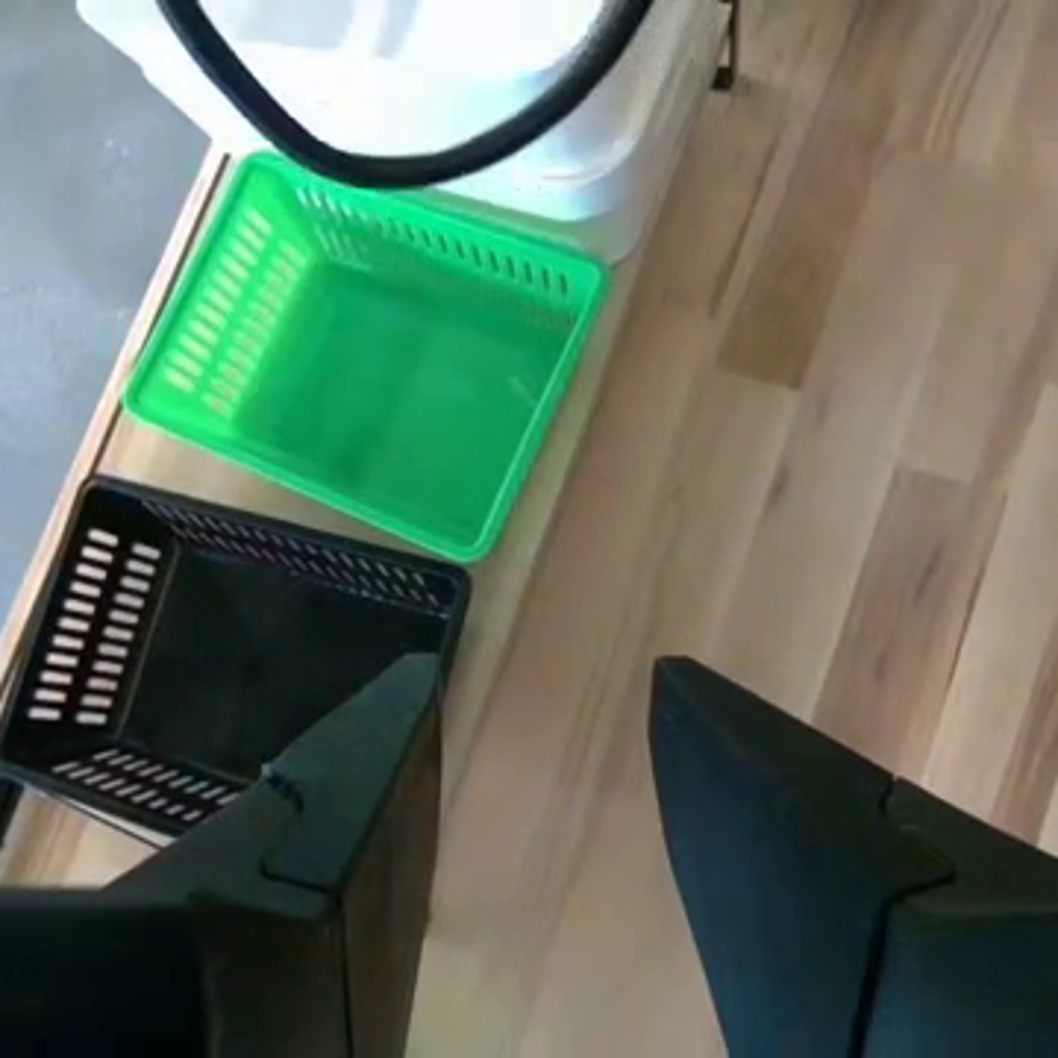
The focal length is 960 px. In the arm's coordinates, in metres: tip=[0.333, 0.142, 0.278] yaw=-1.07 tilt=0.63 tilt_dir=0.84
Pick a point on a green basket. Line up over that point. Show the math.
Green basket: pixel (362, 351)
Where the gripper would land: (678, 750)
Error right in the image: about -0.124 m
Error up in the image: about 0.169 m
Image right, in the arm's axes = (cos(yaw), sin(yaw)) = (cos(-1.07), sin(-1.07)) = (0.480, -0.877)
Image up, in the arm's axes = (-sin(yaw), cos(yaw)) = (0.877, 0.480)
Move = error right * image right + error up * image up = -0.124 * (0.480, -0.877) + 0.169 * (0.877, 0.480) = (0.089, 0.190) m
Target = tip + move = (0.333, 0.142) + (0.089, 0.190) = (0.422, 0.332) m
Length of the move = sqrt(0.089^2 + 0.190^2) = 0.210 m
Lined up already (within 0.02 m)? 0.210 >= 0.02, so no
